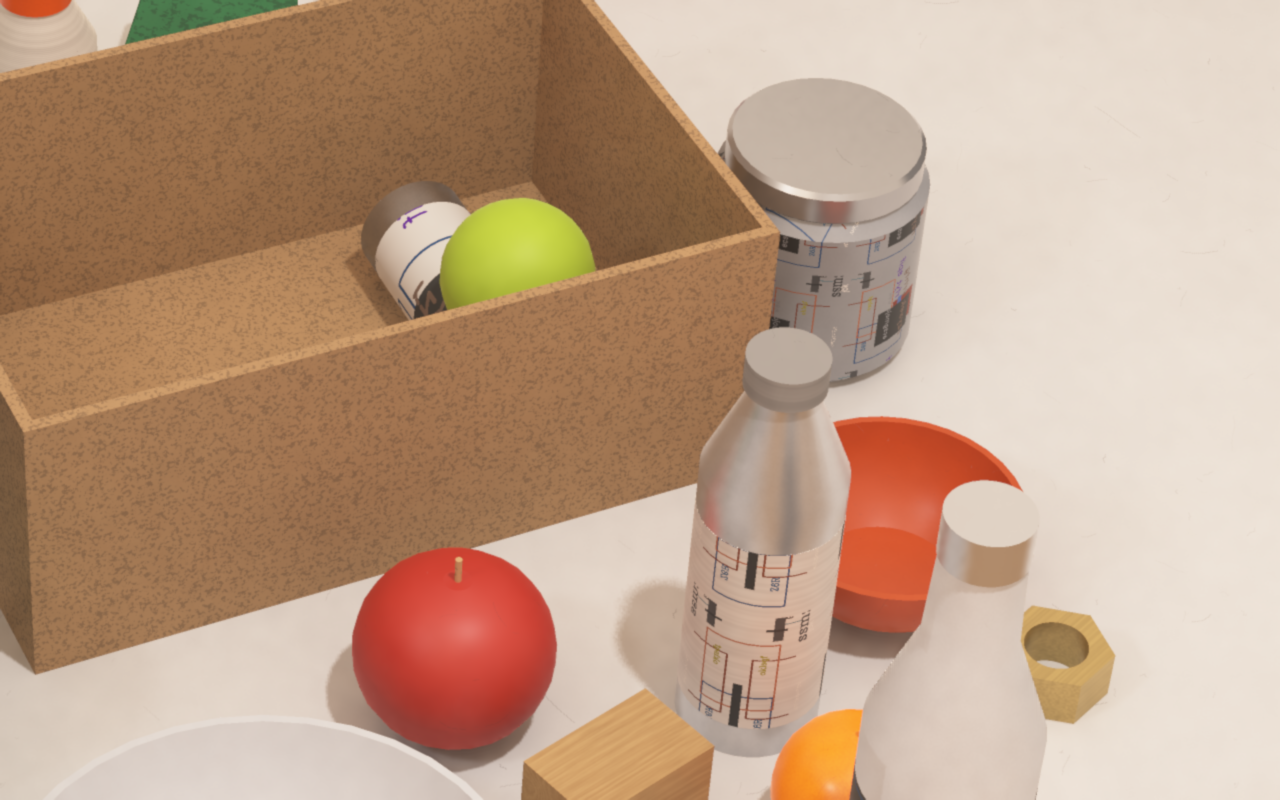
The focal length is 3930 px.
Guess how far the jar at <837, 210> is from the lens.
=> 5.0 feet
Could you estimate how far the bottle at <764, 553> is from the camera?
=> 4.5 feet
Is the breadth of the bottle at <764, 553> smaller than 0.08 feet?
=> no
